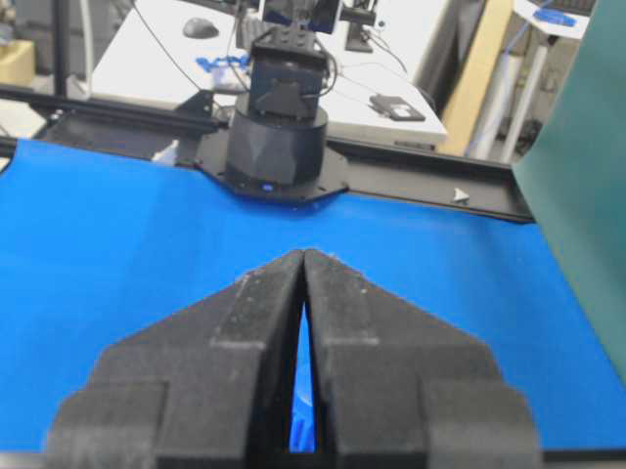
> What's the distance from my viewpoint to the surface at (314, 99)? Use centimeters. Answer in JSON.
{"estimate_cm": 74.1}
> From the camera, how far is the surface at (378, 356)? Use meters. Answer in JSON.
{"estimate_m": 0.093}
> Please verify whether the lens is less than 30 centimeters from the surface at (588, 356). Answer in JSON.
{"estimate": false}
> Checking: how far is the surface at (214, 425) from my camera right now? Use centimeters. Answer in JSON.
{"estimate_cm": 7.9}
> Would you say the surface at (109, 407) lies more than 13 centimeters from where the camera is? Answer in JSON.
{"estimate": false}
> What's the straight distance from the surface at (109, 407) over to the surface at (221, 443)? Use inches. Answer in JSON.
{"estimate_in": 0.6}
